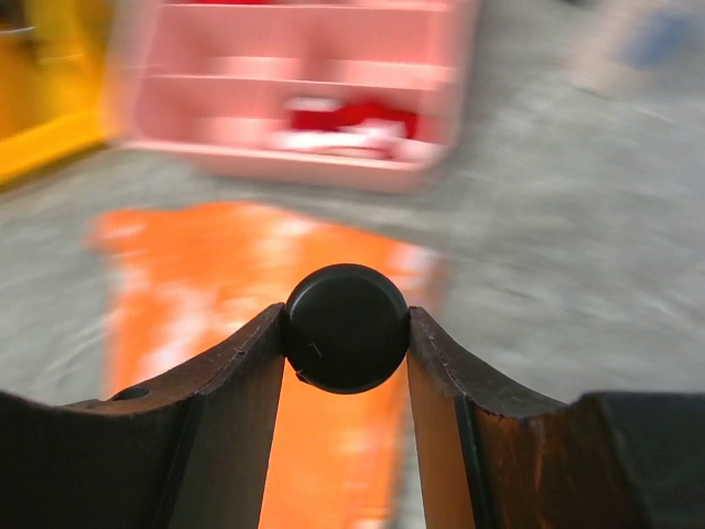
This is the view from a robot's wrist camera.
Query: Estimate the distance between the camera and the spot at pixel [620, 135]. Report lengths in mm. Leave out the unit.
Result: 328
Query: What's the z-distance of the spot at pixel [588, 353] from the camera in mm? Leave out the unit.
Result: 308
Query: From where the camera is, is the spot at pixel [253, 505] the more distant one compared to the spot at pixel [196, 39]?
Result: No
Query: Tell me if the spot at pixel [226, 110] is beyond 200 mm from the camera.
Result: Yes
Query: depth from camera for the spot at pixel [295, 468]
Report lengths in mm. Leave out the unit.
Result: 299
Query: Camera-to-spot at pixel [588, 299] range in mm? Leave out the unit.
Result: 314
